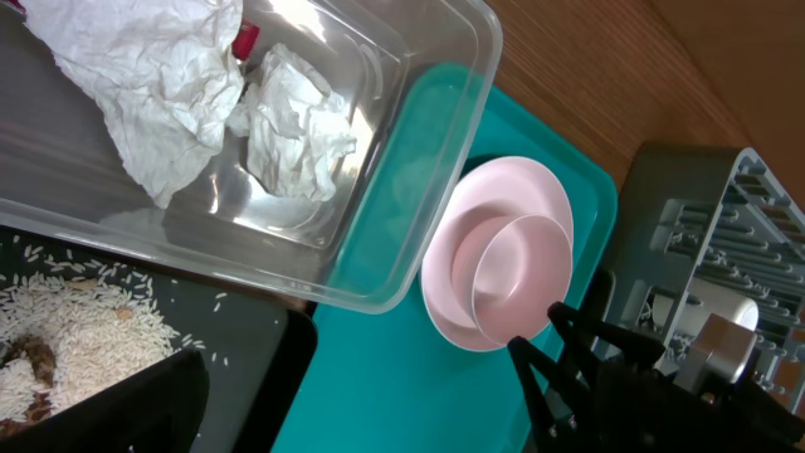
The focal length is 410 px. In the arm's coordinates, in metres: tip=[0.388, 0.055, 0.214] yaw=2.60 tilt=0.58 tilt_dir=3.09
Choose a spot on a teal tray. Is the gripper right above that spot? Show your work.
Teal tray: pixel (400, 394)
Going straight down, the gripper lands at: (243, 220)
Error right in the image ≈ 0.126 m
Error up in the image ≈ -0.174 m
Image right, in the arm's axes = (cos(yaw), sin(yaw)) = (cos(2.60), sin(2.60)) = (-0.857, 0.516)
Image up, in the arm's axes = (-sin(yaw), cos(yaw)) = (-0.516, -0.857)
Move = error right × image right + error up × image up = 0.126 × (-0.857, 0.516) + (-0.174) × (-0.516, -0.857) = (-0.018, 0.214) m
New position = tip + move = (0.388, 0.055) + (-0.018, 0.214) = (0.370, 0.269) m
Length of the move = √((-0.018)² + 0.214²) = 0.215 m
Lined up (within 0.02 m)? 0.215 ≥ 0.02, so no
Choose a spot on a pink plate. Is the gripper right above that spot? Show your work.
Pink plate: pixel (510, 188)
Going straight down, the gripper lands at: (243, 220)
Error right in the image ≈ 0.244 m
Error up in the image ≈ 0.012 m
Image right, in the arm's axes = (cos(yaw), sin(yaw)) = (cos(2.60), sin(2.60)) = (-0.857, 0.516)
Image up, in the arm's axes = (-sin(yaw), cos(yaw)) = (-0.516, -0.857)
Move = error right × image right + error up × image up = 0.244 × (-0.857, 0.516) + 0.012 × (-0.516, -0.857) = (-0.215, 0.116) m
New position = tip + move = (0.388, 0.055) + (-0.215, 0.116) = (0.173, 0.171) m
Length of the move = √((-0.215)² + 0.116²) = 0.244 m
Lined up (within 0.02 m)? 0.244 ≥ 0.02, so no
